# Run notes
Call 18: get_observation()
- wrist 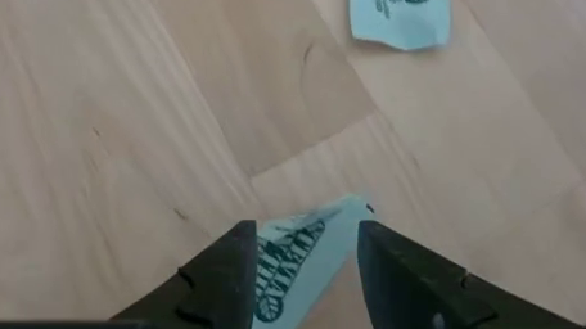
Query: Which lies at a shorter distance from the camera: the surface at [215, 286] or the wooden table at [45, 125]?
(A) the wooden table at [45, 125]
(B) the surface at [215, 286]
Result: B
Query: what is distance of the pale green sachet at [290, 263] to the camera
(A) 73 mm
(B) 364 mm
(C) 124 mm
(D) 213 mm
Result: C
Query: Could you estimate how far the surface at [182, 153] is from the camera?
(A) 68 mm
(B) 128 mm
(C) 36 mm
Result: B
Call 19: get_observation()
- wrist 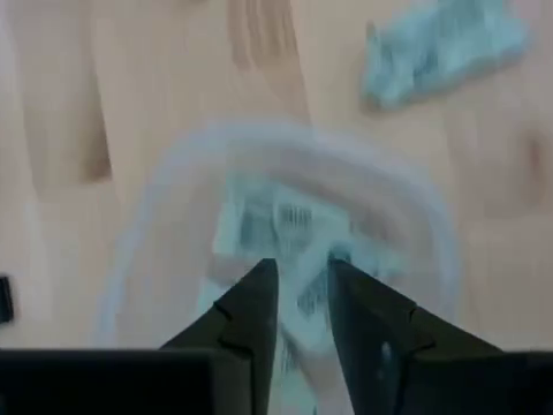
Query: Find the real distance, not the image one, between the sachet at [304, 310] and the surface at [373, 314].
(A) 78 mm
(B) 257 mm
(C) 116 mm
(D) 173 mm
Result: A
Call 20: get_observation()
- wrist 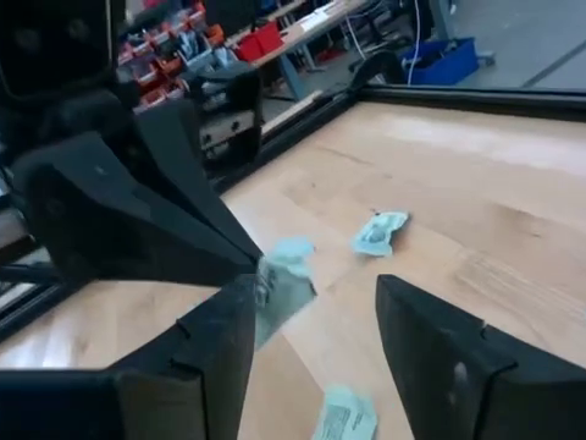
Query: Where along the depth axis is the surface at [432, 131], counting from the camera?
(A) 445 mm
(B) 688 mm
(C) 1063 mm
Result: A
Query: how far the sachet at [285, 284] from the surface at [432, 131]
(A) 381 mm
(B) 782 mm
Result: A
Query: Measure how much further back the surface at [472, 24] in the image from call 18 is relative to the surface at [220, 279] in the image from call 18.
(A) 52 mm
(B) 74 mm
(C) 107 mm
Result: B
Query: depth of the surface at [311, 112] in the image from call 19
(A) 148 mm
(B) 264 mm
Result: A
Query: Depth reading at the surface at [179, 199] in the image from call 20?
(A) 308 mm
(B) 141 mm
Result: B
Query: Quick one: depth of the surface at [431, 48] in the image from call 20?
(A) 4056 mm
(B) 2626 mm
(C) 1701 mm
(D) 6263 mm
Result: B
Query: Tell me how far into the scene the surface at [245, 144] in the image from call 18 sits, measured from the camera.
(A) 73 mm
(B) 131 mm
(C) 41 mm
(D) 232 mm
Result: B
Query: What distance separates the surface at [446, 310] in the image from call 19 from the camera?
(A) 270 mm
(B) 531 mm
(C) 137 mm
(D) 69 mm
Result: C
